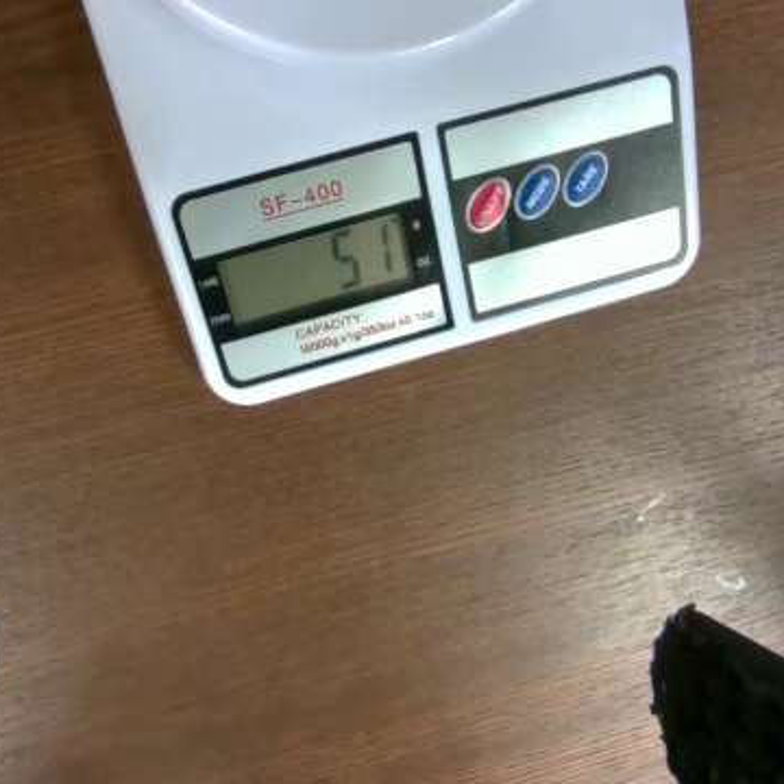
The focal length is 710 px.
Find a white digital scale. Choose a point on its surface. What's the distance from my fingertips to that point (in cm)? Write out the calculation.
Where the fingertips would meet: pixel (329, 644), depth ~ 9.5 cm
White digital scale: pixel (414, 160), depth ~ 19.0 cm
Forward = object depth - fingertip depth = 19.0 - 9.5 = 9.5 cm
Right of the fingertips ~ 2.2 cm
Down from the fingertips ~ -9.7 cm
Straight-line distance = sqrt(forward**2 + right**2 + down**2) = sqrt(9.5**2 + 2.2**2 + (-9.7)**2) = 13.8 cm
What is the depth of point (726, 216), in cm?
22.4
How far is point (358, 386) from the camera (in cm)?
22.4
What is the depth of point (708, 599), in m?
0.26
